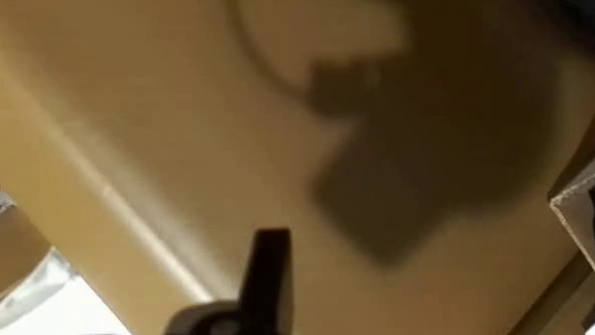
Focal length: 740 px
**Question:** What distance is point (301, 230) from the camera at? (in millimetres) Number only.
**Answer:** 481

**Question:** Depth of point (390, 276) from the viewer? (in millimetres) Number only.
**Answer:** 490

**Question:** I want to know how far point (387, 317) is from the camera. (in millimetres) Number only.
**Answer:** 482

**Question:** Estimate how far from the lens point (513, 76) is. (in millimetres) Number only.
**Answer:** 566

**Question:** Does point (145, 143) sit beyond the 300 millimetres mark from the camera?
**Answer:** Yes.

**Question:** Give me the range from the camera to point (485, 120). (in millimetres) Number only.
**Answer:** 544

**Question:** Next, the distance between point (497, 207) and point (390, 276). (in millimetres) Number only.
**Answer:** 101

